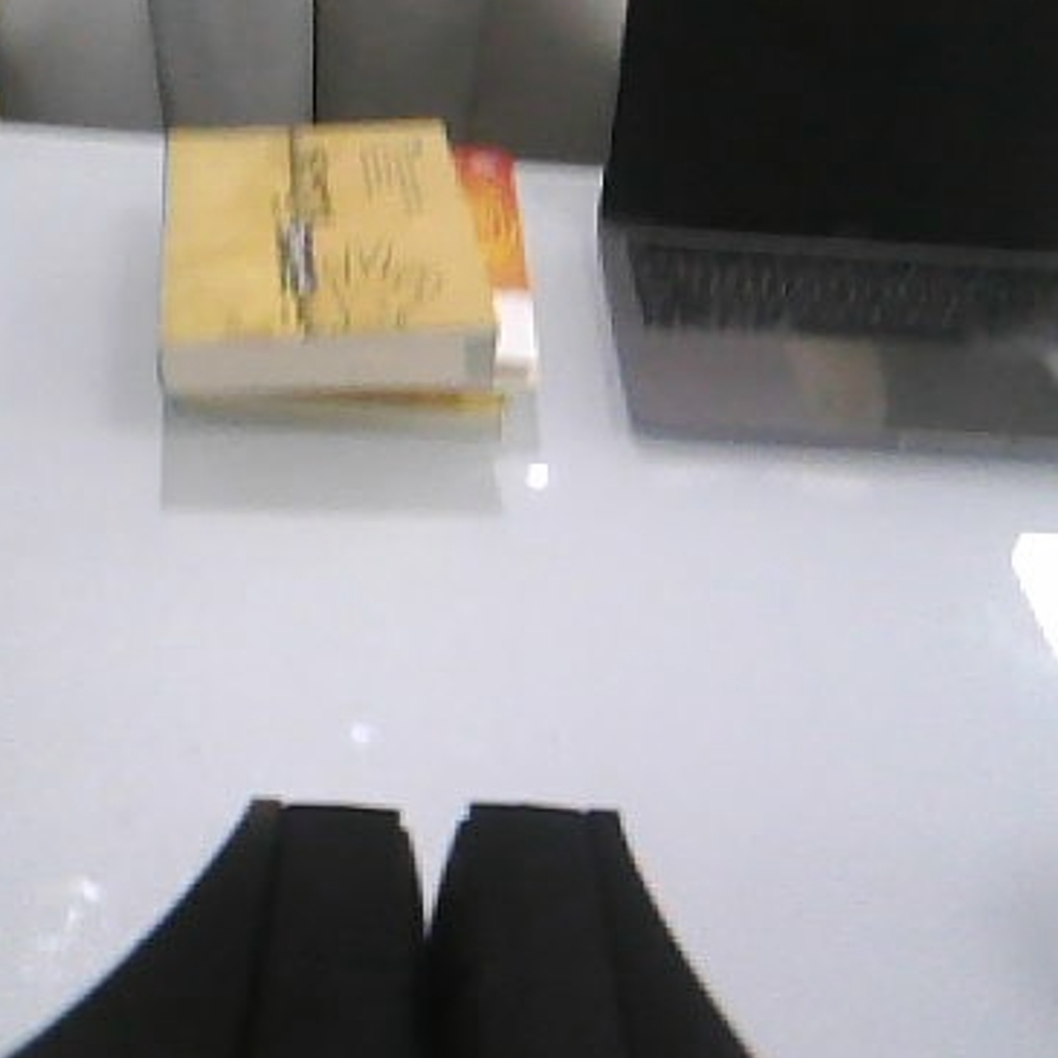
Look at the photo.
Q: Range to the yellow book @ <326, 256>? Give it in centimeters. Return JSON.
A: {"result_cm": 63}
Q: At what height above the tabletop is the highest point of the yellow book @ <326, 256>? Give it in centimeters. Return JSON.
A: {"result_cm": 7}
